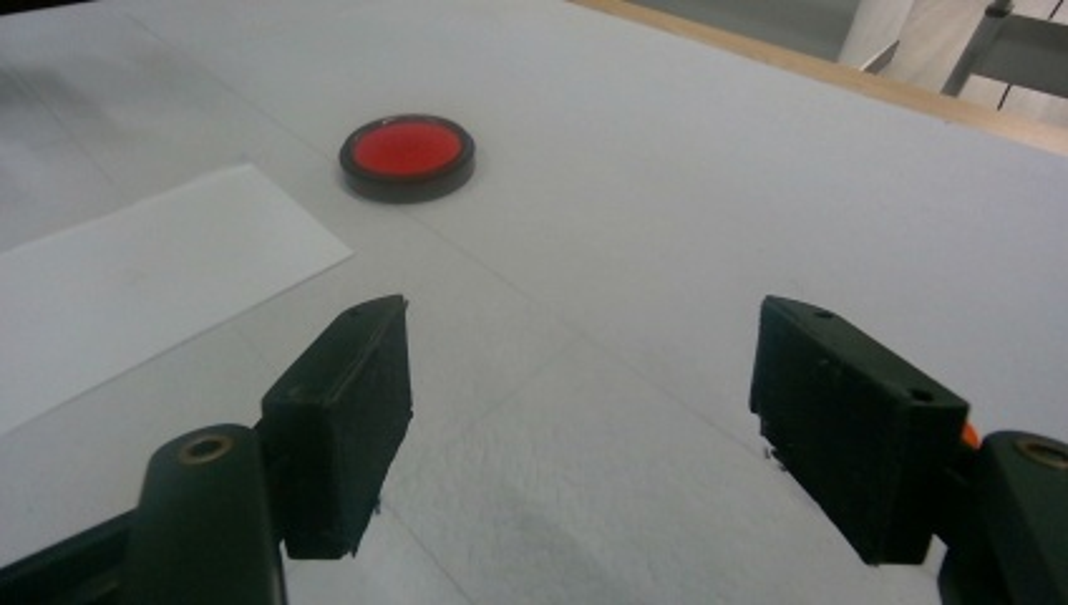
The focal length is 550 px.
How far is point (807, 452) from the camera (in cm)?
8.3
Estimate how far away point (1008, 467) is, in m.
0.060
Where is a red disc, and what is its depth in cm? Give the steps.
Location: (409, 147)
Edge pixels: (353, 148), (462, 148)
Apparent size = 462 − 353 = 109 px
True size ≈ 5.6 cm
Distance = focal length × true size ÷ apparent size = 550 × 5.6 ÷ 109 = 28.3 cm
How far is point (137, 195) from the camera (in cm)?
27.1
